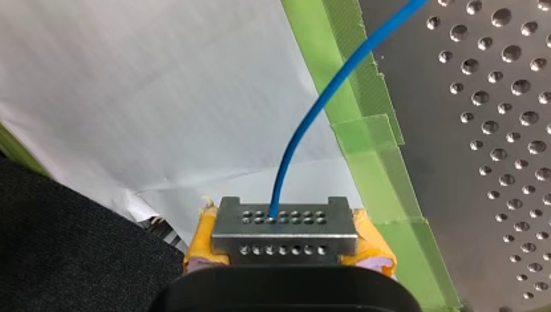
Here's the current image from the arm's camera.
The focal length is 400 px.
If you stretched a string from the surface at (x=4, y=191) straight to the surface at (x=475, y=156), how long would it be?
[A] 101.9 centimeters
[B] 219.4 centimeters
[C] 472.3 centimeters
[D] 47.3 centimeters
[D]
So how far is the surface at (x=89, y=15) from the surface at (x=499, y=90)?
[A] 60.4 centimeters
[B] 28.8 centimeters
[B]
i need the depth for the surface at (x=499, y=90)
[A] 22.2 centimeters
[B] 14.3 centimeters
[A]
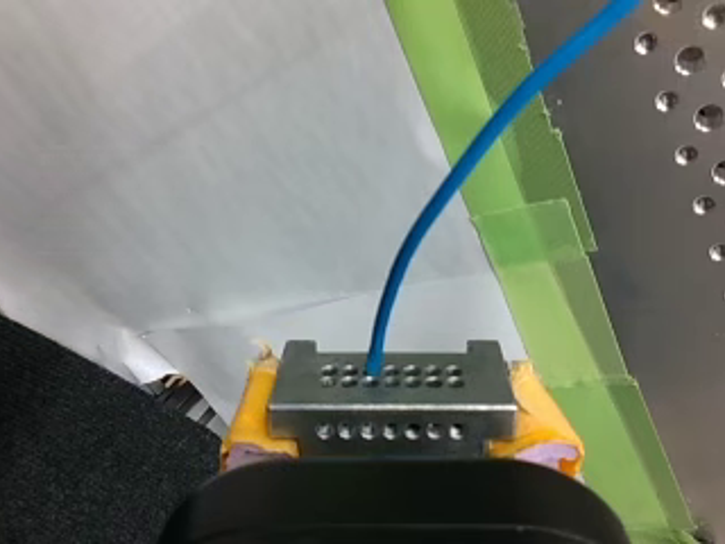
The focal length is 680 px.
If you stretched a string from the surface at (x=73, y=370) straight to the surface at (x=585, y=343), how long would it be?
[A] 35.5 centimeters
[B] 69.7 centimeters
[A]
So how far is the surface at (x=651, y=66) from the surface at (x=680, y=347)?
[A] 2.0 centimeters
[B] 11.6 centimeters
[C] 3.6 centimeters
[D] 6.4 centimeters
[B]
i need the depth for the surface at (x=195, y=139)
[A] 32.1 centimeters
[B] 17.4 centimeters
[A]
